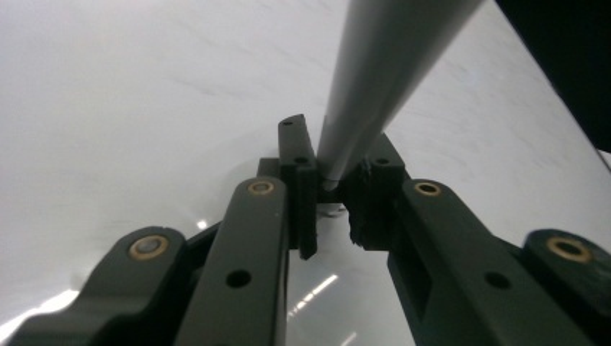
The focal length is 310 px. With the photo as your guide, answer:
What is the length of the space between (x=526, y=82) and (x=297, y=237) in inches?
9.55

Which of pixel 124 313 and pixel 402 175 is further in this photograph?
pixel 402 175

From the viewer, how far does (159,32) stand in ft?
0.382

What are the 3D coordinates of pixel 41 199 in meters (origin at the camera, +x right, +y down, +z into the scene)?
(-0.072, 0.007, 0.085)

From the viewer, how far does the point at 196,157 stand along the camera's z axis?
10.7cm

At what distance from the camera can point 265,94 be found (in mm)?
128

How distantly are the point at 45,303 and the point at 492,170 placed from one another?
20.3cm

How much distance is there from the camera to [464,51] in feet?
0.689

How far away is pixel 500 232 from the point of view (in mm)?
165

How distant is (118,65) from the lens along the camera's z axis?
106 mm

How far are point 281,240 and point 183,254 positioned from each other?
0.064ft

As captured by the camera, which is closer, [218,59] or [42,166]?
[42,166]

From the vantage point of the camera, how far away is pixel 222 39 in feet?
0.418

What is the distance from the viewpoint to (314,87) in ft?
0.461

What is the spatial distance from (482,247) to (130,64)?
4.65 inches

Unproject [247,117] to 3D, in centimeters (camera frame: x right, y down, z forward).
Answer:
(-2.3, -2.1, 12.0)

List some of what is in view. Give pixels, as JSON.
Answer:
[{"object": "grey marker", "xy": [389, 65]}]

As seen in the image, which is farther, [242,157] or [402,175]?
[242,157]
